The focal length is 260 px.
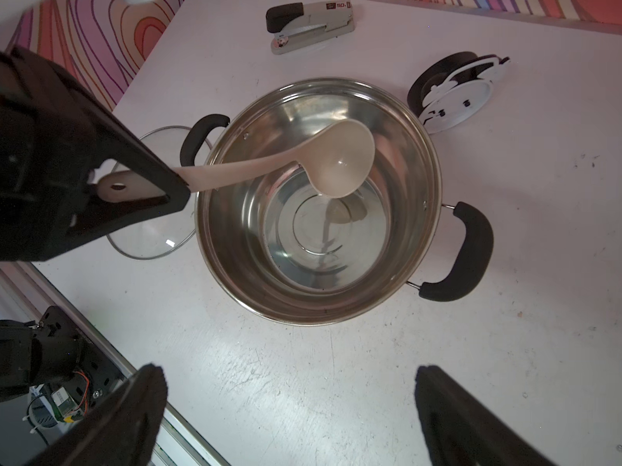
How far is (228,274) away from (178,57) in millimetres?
522

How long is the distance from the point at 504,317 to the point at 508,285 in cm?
3.6

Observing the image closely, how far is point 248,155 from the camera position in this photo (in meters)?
0.360

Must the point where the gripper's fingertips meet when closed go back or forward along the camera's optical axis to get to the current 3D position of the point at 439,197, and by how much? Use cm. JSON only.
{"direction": "forward", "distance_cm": 15.1}

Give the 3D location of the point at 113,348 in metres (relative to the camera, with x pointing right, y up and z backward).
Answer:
(-0.325, -0.178, -0.409)

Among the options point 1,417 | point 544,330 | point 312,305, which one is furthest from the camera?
point 1,417

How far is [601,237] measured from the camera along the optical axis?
1.047 ft

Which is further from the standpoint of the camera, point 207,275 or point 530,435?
point 207,275

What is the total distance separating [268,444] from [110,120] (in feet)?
1.209

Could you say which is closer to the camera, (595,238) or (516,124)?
(595,238)

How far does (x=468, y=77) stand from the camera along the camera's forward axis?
30.3 centimetres

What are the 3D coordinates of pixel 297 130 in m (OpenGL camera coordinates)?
(-0.020, 0.133, -0.363)

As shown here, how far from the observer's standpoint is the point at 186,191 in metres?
0.161

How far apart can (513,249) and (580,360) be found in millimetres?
119

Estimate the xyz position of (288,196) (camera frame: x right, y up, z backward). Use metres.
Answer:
(-0.038, 0.054, -0.412)

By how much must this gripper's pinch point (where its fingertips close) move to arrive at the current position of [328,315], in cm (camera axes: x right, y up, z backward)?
(2.1, -2.3, -15.5)

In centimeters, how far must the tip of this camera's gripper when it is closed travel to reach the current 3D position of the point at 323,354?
26.6

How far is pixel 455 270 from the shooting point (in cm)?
23.3

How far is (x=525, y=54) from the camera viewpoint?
394 mm

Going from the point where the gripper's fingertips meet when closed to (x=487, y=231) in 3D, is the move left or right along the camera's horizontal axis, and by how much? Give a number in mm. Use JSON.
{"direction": "right", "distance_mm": 153}

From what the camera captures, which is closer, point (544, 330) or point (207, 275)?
point (544, 330)

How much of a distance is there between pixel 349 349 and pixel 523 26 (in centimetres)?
50.5

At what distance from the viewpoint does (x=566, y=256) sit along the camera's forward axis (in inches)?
12.61

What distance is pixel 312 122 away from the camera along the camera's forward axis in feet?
1.155

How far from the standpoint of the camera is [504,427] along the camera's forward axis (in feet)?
0.225

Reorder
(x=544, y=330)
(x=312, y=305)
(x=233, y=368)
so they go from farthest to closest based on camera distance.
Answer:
(x=233, y=368), (x=544, y=330), (x=312, y=305)

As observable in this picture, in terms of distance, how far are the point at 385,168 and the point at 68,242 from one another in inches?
12.66
